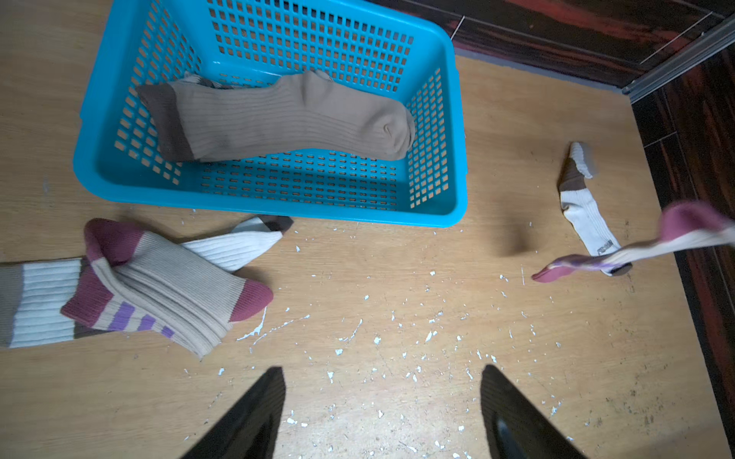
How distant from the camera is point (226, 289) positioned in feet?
0.922

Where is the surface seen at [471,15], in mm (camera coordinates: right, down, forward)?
(175, -360, 458)

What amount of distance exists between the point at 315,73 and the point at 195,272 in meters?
0.278

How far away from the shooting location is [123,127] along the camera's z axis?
22.9 centimetres

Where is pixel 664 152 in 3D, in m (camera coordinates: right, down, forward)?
(0.658, -0.165, 0.578)

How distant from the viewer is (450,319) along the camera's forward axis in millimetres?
367

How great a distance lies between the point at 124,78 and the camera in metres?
0.229

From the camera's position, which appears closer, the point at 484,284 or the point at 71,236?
the point at 71,236

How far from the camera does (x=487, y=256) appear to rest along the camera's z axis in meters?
0.408

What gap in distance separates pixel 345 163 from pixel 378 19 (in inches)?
6.62

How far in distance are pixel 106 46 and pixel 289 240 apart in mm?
232

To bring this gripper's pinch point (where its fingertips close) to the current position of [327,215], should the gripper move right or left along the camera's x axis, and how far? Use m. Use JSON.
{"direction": "left", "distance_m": 0.044}

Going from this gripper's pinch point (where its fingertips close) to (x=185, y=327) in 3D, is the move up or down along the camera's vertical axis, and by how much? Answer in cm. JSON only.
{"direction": "down", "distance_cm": 3.9}

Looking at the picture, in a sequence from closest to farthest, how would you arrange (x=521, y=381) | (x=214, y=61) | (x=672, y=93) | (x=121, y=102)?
1. (x=121, y=102)
2. (x=214, y=61)
3. (x=521, y=381)
4. (x=672, y=93)

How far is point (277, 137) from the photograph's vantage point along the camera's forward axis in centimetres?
32.5

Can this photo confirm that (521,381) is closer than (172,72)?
No

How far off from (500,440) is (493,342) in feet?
1.121

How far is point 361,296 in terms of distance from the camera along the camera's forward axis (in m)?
0.340

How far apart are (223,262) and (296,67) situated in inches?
10.72

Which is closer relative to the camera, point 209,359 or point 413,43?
point 209,359

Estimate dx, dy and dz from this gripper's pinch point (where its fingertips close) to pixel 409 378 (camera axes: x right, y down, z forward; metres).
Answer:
(0.047, 0.130, 0.239)

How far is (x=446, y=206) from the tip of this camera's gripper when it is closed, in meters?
0.234

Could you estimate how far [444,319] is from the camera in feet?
1.198

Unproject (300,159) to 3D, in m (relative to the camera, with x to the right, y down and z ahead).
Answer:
(-0.099, -0.092, 0.355)

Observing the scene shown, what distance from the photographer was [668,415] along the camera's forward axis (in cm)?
43.8

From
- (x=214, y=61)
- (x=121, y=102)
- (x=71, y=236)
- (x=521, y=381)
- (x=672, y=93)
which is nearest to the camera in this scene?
(x=121, y=102)

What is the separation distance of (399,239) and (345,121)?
171 mm
